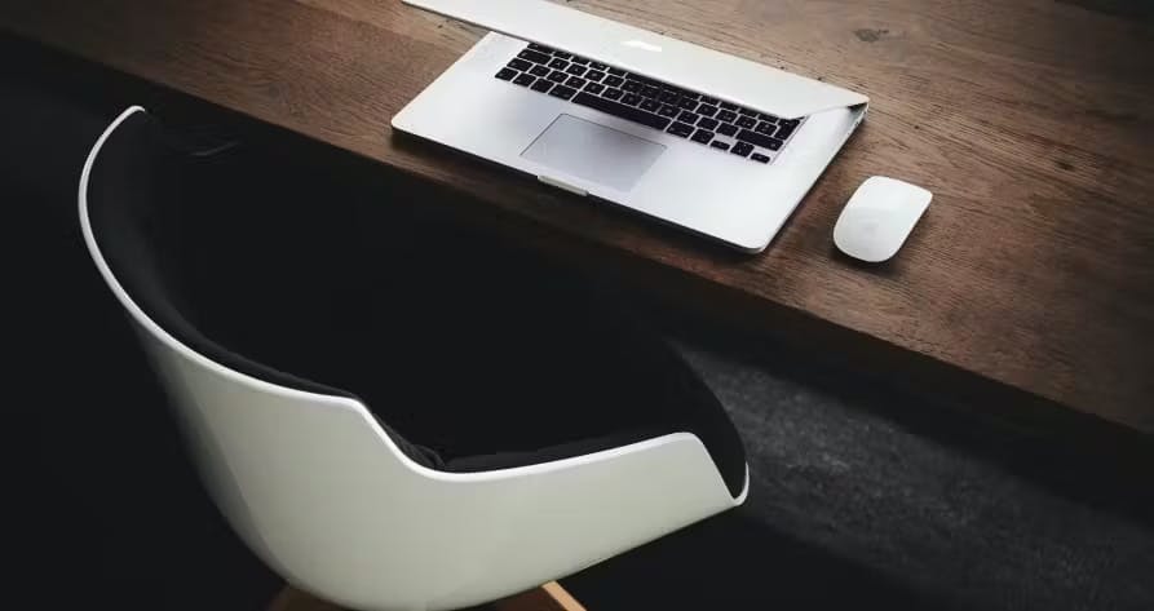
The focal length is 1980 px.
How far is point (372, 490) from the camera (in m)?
1.51
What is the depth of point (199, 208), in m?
1.67
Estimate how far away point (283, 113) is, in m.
1.80
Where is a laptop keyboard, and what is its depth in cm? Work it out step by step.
Position in the image: (651, 102)
Edge pixels: (509, 61), (786, 144)
Size in the image = sqrt((786 - 509)**2 + (144 - 61)**2) = 289 px
Real size ~ 25.9 cm
Depth = focal length * real size / size in the image = 1980 * 25.9 / 289 = 177.4 cm
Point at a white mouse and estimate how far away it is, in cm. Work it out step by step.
Position in the image: (879, 218)
Edge pixels: (841, 251), (918, 186)
Size in the image = sqrt((918 - 841)**2 + (251 - 186)**2) = 101 px
Real size ~ 8.4 cm
Depth = focal length * real size / size in the image = 1980 * 8.4 / 101 = 164.7 cm
